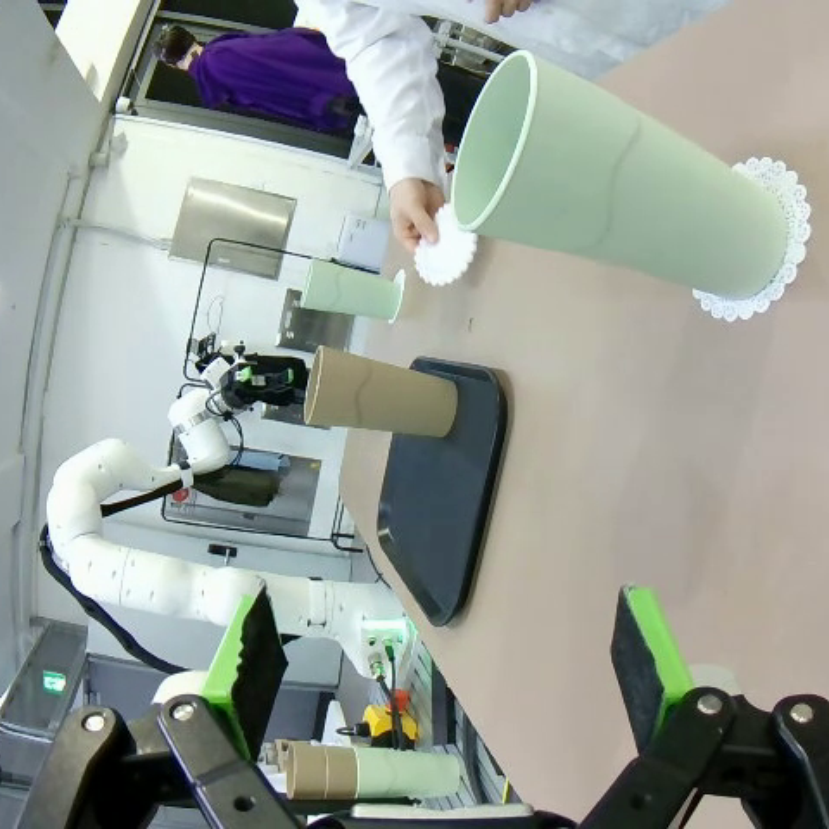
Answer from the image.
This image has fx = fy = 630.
Input: What is the distance between the camera and the mint cup near x=565, y=171? Reply in plain English.
Output: The camera's distance to the mint cup near x=565, y=171 comes out to 22.9 centimeters.
Input: longest dimension the tan cup near x=358, y=392
Reply in plain English.
Output: Based on the photo, the length of the tan cup near x=358, y=392 is estimated at 16.3 centimeters.
Input: How much jaw opening does the tan cup near x=358, y=392 require? Reply in plain English.
Output: To grasp the tan cup near x=358, y=392, the gripper must open about 7.2 centimeters.
Input: How far from the camera would you say the tan cup near x=358, y=392 is? Reply in plain English.
Output: The tan cup near x=358, y=392 is at a depth of 64.1 centimeters.
